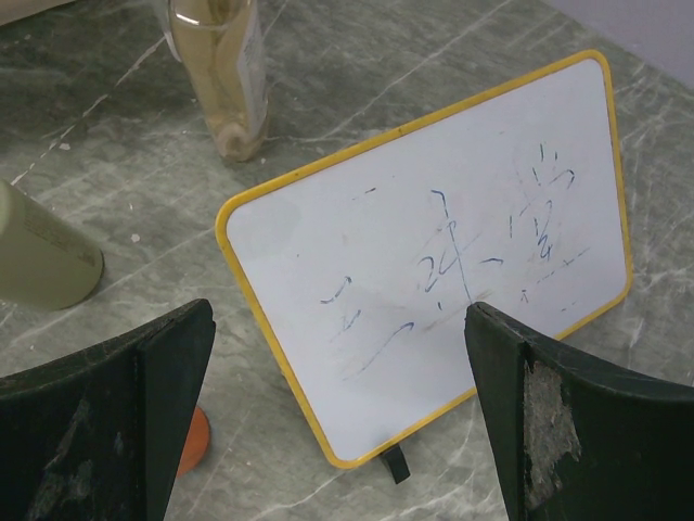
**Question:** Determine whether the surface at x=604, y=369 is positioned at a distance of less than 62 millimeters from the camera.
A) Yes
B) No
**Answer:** B) No

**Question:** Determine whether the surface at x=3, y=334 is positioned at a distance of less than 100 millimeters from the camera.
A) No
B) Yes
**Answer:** A) No

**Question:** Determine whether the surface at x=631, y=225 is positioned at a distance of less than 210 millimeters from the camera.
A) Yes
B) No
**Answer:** B) No

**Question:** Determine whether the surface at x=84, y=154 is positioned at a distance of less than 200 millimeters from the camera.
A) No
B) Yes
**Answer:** A) No

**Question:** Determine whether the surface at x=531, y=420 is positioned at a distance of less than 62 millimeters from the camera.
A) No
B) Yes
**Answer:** A) No

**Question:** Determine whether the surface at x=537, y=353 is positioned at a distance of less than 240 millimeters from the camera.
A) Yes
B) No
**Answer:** A) Yes

